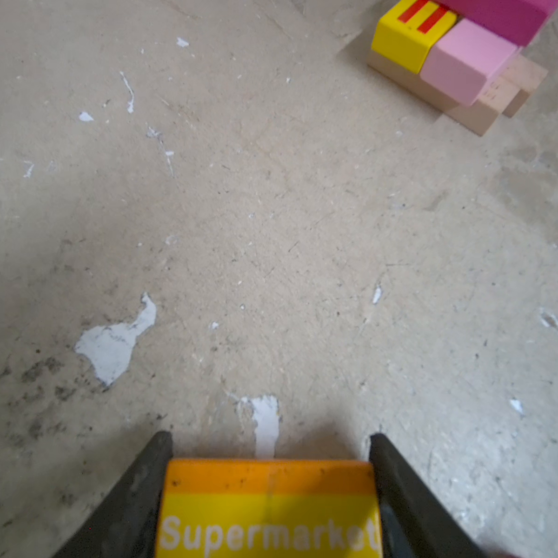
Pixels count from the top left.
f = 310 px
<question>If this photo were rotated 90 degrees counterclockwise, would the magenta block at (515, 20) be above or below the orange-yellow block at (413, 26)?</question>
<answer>above</answer>
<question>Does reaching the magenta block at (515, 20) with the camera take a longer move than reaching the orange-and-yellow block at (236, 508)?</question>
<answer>yes</answer>
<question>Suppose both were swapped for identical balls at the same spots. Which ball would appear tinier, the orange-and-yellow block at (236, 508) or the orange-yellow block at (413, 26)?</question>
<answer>the orange-yellow block</answer>
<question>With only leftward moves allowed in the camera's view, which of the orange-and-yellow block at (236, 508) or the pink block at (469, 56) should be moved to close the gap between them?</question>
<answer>the pink block</answer>
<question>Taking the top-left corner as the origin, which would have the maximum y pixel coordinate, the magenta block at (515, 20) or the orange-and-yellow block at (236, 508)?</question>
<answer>the orange-and-yellow block</answer>
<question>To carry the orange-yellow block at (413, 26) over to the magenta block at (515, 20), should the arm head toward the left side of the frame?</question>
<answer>no</answer>
